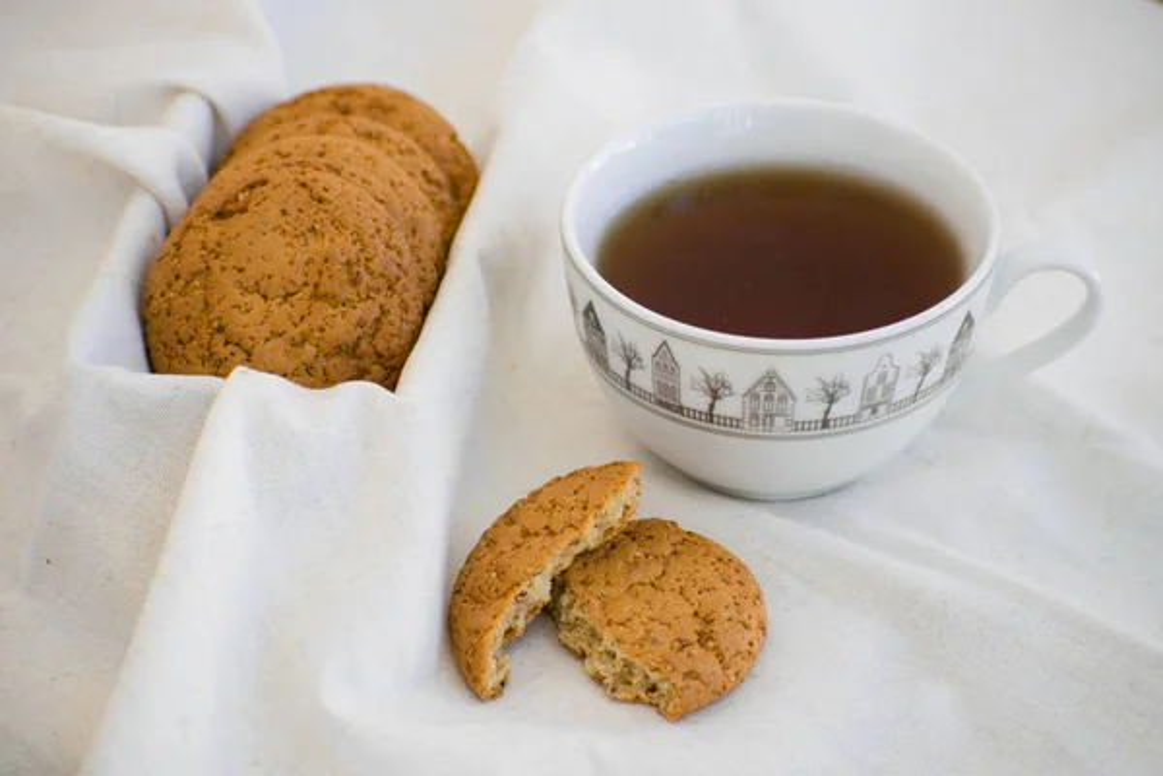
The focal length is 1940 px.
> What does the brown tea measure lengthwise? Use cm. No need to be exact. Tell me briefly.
Roughly 9 cm.
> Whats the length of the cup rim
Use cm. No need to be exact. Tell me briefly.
About 10 cm, I think.
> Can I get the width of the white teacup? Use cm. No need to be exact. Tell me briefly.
The white teacup: about 12 cm.
